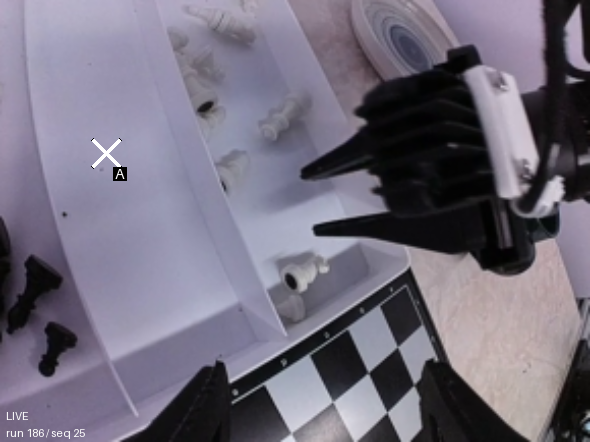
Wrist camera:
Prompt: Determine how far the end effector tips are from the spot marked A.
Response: 160 mm

